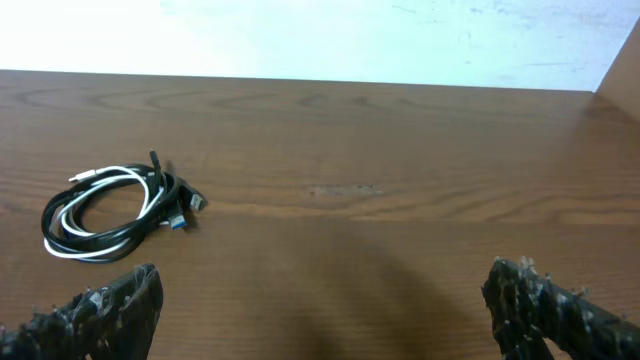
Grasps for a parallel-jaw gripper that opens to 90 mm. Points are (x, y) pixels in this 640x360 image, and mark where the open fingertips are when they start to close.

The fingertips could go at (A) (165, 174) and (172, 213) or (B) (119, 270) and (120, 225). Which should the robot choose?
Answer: B

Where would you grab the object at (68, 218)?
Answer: [[135, 205], [199, 181]]

